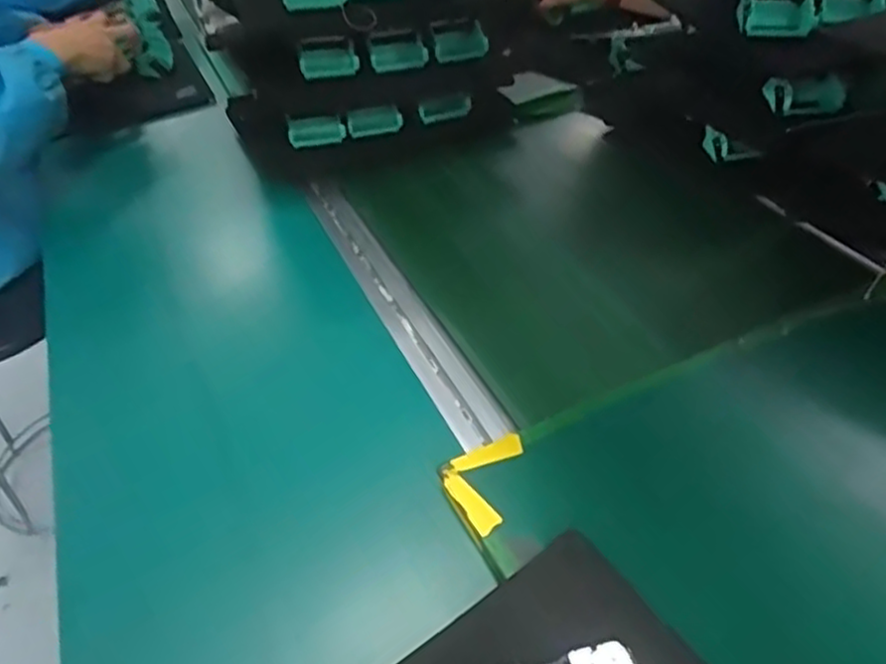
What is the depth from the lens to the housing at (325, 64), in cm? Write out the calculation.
Edge pixels: (298, 65), (358, 59)
True size across the view ~ 7.3 cm
Size in the image = sqrt((358 - 298)**2 + (65 - 59)**2) = 60 px
Focal length ~ 720 px
Distance = focal length * true size / size in the image = 720 * 7.3 / 60 = 87.6 cm
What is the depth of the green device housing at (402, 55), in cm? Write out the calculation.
Edge pixels: (370, 59), (428, 52)
True size across the view ~ 7.2 cm
Size in the image = sqrt((428 - 370)**2 + (59 - 52)**2) = 58 px
Distance = focal length * true size / size in the image = 720 * 7.2 / 58 = 89.4 cm
